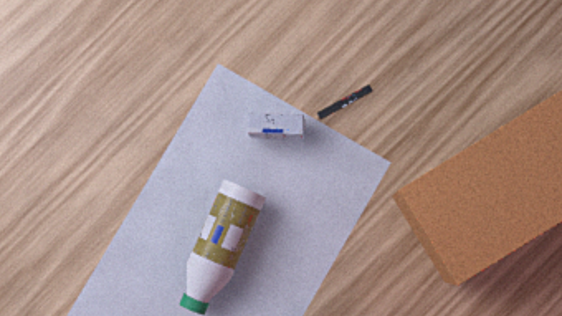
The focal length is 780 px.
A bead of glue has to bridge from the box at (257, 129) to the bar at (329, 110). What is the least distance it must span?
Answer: about 1.6 cm
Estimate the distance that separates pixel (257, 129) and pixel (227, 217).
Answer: about 10.1 cm
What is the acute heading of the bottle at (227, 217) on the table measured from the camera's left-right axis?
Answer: about 66°
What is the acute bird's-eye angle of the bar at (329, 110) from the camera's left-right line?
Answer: about 29°
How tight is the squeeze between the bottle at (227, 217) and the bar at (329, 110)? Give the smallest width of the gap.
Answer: about 10.9 cm
